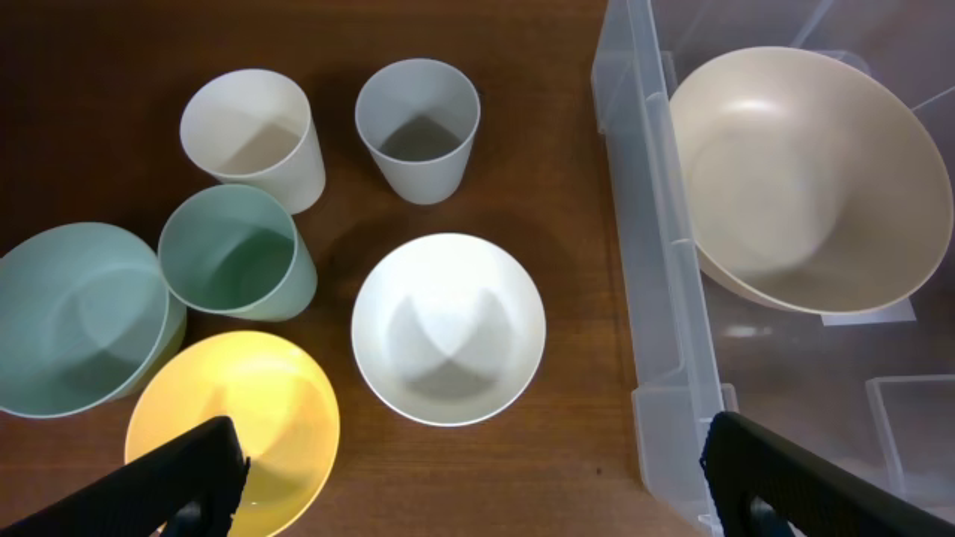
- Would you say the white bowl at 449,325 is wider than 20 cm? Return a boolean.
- false
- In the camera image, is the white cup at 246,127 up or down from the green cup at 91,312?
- up
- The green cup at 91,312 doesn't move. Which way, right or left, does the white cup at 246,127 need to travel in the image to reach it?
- left
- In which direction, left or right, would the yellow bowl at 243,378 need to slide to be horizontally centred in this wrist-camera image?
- right
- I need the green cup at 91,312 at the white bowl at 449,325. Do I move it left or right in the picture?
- right
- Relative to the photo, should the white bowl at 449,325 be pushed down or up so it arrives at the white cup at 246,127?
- up
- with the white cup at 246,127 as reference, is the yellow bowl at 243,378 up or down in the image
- down
